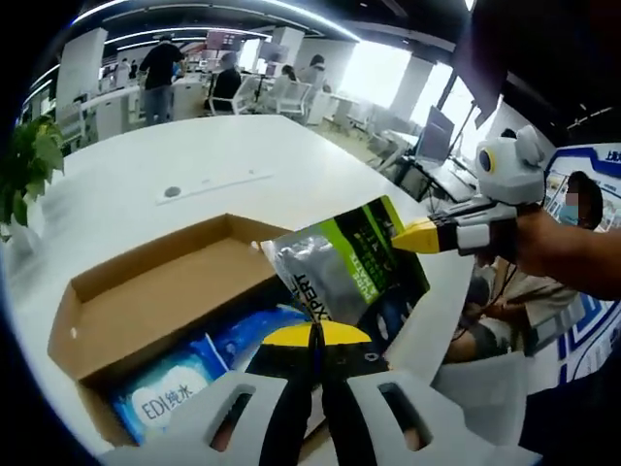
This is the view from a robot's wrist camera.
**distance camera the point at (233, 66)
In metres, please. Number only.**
1.80

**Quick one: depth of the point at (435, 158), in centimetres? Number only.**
82

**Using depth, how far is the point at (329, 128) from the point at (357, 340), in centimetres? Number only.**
456

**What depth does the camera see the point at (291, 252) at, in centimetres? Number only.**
13

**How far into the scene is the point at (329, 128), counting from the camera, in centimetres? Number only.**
403

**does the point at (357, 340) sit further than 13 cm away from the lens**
Nope

